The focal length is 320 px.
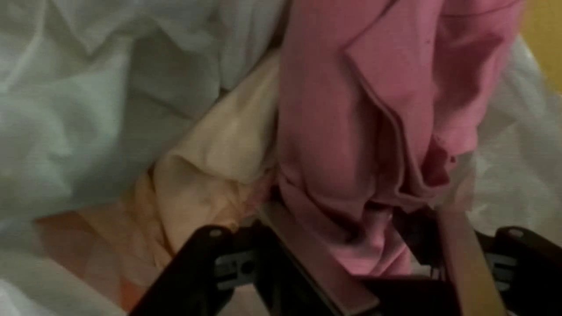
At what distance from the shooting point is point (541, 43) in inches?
11.04

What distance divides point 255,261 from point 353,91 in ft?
0.232

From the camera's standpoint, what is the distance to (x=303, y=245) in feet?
0.329

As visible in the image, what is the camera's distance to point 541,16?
265 millimetres

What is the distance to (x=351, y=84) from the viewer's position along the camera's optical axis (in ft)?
0.387

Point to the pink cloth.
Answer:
[318,110]

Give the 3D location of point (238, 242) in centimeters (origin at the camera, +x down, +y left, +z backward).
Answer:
(2.9, 1.5, -11.2)

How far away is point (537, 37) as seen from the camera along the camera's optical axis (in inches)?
10.85

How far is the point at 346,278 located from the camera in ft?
0.279

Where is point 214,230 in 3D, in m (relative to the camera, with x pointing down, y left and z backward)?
(0.025, 0.024, -0.113)

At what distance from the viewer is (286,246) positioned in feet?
0.329

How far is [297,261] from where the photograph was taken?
0.093m
